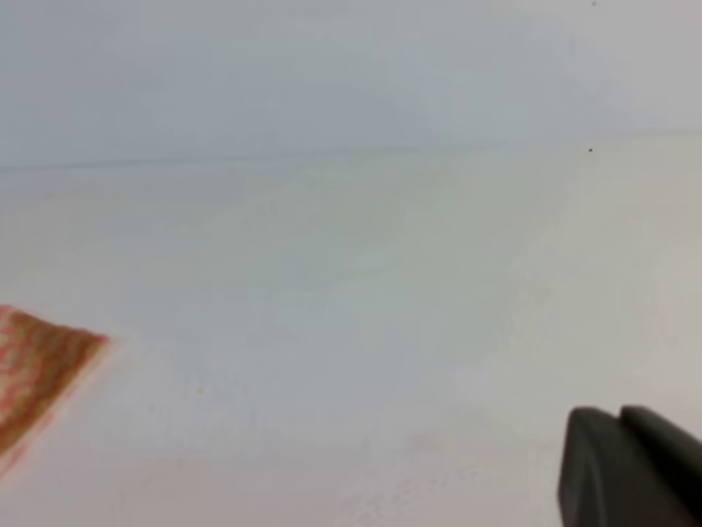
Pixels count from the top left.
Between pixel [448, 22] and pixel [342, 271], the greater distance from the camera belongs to pixel [448, 22].
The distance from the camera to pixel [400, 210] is 416 millimeters.
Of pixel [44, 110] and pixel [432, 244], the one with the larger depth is pixel [44, 110].
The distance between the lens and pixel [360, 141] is 485 millimeters.
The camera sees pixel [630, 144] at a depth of 466 millimeters.
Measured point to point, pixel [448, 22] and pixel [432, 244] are 155 millimeters apart.
